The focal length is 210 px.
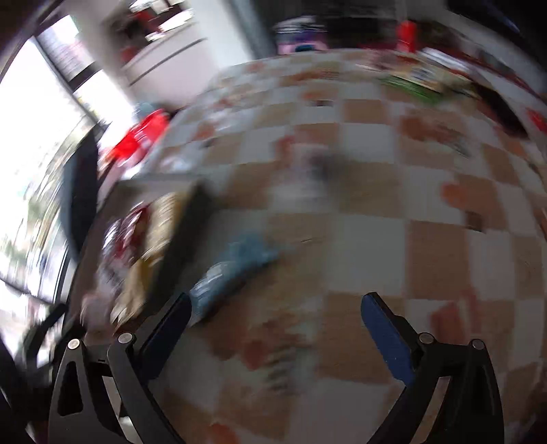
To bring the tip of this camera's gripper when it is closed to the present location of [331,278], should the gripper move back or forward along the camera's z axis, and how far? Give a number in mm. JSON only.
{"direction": "forward", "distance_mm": 32}

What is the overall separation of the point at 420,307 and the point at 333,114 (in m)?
0.254

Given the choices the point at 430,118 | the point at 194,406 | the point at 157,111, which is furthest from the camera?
the point at 157,111

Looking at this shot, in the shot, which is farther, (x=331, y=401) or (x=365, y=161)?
(x=365, y=161)

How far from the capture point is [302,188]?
0.208 metres

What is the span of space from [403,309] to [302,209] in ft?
0.413

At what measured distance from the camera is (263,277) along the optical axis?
178 mm

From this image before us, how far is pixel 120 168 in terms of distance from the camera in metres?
1.604

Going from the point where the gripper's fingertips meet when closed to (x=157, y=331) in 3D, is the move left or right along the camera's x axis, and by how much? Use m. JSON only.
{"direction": "left", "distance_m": 0.048}

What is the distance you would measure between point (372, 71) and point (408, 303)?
1.325 feet

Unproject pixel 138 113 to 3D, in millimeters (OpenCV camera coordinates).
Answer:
(-1388, -1220, 1554)

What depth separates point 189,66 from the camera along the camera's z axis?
1299 millimetres

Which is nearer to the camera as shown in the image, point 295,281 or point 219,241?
point 295,281

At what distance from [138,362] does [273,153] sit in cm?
24.2

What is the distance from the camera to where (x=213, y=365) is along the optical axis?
0.153 m

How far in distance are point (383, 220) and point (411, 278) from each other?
0.184ft

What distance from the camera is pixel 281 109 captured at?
0.286m

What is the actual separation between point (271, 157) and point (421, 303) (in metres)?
0.217

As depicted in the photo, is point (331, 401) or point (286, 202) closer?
point (331, 401)

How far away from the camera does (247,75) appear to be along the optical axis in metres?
0.405

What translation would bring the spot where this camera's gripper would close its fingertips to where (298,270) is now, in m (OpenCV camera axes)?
(0.018, -0.006, 0.043)

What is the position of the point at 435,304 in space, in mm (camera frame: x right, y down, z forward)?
(125, 55, 123)

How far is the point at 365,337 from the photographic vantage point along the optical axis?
0.436ft

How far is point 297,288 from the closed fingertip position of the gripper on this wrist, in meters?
0.040

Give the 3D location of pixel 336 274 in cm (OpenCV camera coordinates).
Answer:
(4.8, 3.3, 16.1)

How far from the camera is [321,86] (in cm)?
29.1

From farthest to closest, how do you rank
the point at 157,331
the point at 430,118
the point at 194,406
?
the point at 430,118 → the point at 194,406 → the point at 157,331
